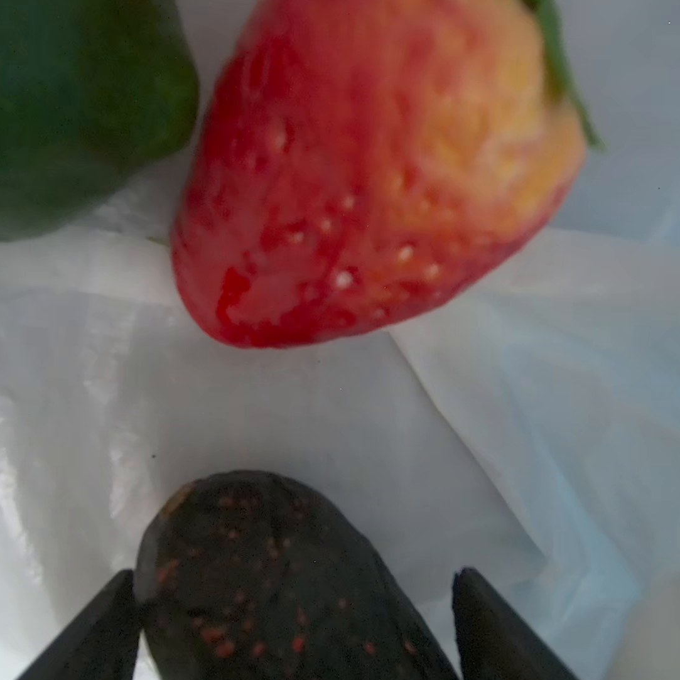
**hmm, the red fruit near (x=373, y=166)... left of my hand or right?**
right

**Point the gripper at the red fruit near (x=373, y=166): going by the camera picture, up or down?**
up

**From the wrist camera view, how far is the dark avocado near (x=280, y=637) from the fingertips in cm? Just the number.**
2.4

